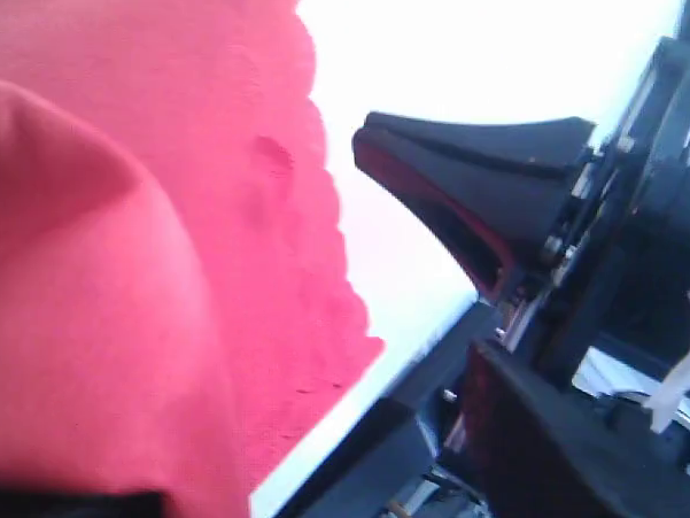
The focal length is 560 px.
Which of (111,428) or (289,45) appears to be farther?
(289,45)

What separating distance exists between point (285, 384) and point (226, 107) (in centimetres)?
14.4

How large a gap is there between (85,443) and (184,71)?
14.4 cm

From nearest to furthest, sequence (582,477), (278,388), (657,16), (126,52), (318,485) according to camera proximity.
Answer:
(582,477)
(126,52)
(278,388)
(318,485)
(657,16)

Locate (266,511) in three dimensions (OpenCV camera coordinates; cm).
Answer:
(-4.5, 14.6, 33.9)

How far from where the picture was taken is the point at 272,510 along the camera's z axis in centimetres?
34.4

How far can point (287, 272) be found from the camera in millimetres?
264

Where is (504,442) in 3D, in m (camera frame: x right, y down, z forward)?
(0.027, 0.031, 0.099)

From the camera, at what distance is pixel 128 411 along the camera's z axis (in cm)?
8.6

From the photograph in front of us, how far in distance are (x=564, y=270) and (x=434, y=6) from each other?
0.175m

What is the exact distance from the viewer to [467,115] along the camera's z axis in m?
0.341

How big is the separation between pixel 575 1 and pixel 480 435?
37.9cm

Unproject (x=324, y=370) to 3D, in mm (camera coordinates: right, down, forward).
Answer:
(-11, 59, 304)

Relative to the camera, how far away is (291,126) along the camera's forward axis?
0.765 feet

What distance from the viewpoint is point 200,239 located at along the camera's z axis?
219 millimetres

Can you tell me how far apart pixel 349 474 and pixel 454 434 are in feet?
0.285

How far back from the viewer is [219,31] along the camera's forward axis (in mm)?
193

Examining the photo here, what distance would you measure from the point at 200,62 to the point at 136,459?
0.149 m

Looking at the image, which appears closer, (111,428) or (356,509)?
(111,428)

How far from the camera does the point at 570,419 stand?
0.087 metres

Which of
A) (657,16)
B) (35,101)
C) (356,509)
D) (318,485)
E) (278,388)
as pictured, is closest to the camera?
(35,101)

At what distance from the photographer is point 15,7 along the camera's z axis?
0.481 ft

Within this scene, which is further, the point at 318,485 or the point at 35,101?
the point at 318,485
